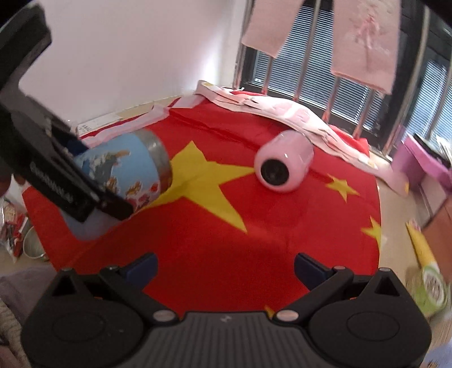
[request] To keep the pink cloth located at 364,64 in view, which half of the photo should you cover, the right or left?
[reply] left
[request] Should a person facing the camera turn right to look at the pink cloth located at 364,64?
[reply] no
